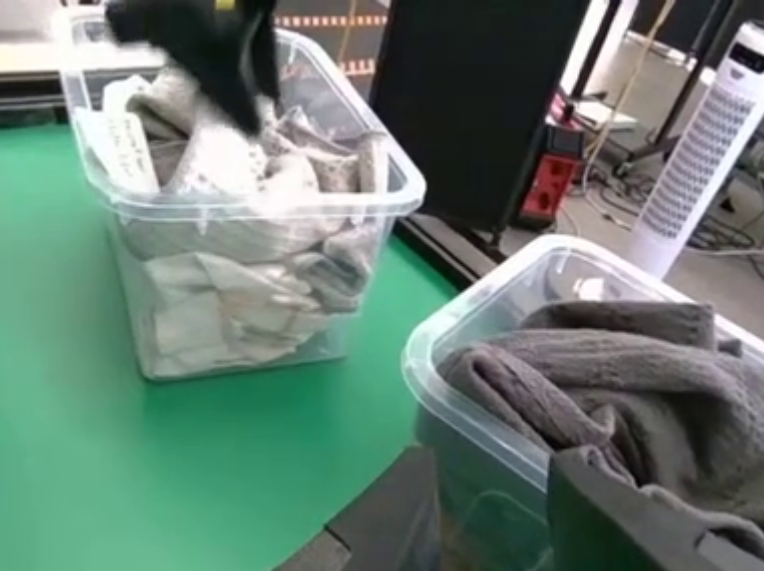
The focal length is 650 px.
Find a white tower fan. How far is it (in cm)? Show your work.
Location: (760, 57)
Opposite edges: (683, 133), (733, 163)
Span in pixels = √((733 − 683)² + (163 − 133)²) = 58 px
Physical span ≈ 17.2 cm
Distance from the camera = focal length × physical span / span in pixels = 650 × 17.2 / 58 = 192.8 cm
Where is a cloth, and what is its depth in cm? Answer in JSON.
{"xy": [614, 381], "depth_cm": 30.0}
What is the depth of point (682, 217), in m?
2.037
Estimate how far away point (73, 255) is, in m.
0.514
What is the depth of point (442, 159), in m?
2.238
